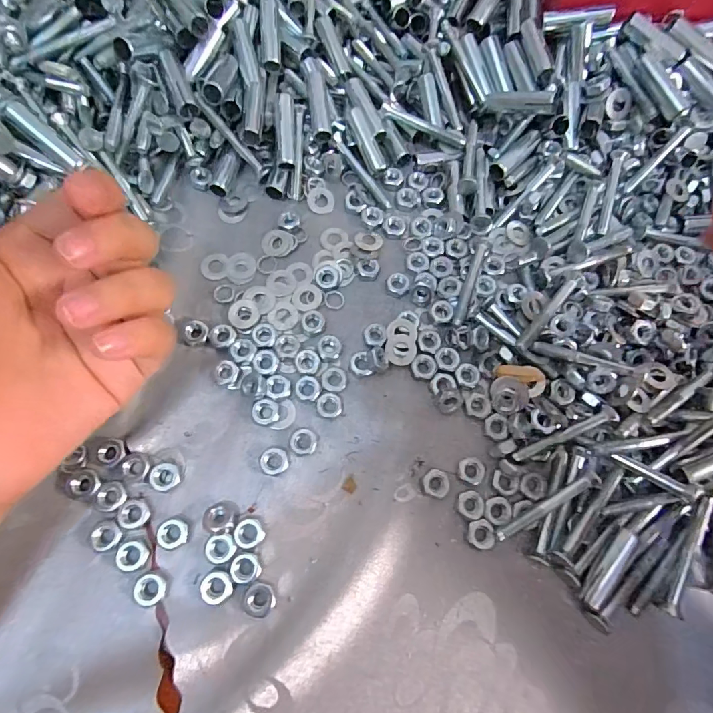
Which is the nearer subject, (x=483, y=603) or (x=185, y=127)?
(x=483, y=603)

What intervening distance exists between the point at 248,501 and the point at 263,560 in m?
0.027

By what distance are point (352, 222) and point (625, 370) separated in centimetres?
17.0

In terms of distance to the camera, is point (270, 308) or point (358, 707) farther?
point (270, 308)

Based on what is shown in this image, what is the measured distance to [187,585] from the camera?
0.631 feet

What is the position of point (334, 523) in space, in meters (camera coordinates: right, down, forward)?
(-0.010, 0.078, 0.205)

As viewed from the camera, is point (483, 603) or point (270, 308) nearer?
point (483, 603)

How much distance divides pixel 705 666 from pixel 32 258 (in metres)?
0.329

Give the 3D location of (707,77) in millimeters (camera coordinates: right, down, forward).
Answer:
(209, -166, 260)

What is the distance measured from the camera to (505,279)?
0.258m

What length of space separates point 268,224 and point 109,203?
11.8 cm

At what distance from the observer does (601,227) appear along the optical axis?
256mm

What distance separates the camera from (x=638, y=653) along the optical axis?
198 millimetres

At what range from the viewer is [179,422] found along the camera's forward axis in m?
0.217

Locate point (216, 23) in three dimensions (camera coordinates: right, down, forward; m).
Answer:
(-0.080, -0.191, 0.250)

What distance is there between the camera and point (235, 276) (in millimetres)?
242

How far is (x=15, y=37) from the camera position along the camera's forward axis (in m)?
0.225

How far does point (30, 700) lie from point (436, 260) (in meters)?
0.273

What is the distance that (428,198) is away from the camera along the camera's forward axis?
26.6 centimetres

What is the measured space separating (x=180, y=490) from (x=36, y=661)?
82mm

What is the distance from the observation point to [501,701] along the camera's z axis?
0.188 metres
